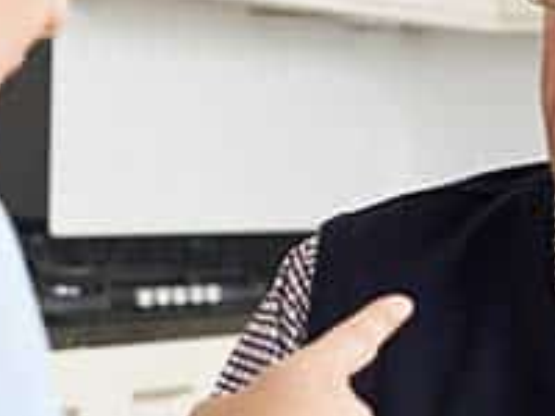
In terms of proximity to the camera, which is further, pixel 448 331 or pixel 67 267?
pixel 67 267

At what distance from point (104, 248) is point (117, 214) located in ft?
0.20

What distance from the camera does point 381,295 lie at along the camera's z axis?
1.65 m

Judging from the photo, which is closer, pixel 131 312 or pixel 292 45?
pixel 131 312

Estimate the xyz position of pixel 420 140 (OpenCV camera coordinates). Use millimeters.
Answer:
(293, -140, 4933)

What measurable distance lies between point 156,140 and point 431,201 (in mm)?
2408

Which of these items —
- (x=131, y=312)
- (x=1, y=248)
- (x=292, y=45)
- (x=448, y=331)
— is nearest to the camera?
(x=1, y=248)

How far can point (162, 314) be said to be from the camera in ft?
11.2

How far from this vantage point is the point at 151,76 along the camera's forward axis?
4075 millimetres

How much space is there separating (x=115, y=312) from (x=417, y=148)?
67.3 inches

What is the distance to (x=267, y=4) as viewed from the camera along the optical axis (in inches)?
152

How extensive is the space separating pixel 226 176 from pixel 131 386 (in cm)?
108

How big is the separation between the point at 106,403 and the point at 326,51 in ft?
4.94

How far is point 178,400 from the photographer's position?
343 cm

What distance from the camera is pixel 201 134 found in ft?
13.9

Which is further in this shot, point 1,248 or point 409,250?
point 409,250

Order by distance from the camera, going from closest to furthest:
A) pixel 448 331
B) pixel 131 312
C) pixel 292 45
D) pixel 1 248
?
pixel 1 248
pixel 448 331
pixel 131 312
pixel 292 45

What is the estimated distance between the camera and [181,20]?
13.5 feet

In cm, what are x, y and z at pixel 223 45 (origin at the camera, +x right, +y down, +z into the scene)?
(-10, -29, 426)

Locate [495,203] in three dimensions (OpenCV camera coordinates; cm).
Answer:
(16, 0, 172)

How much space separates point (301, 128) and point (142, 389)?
1305mm

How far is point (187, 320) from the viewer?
11.3 ft

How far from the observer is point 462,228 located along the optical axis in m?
1.69
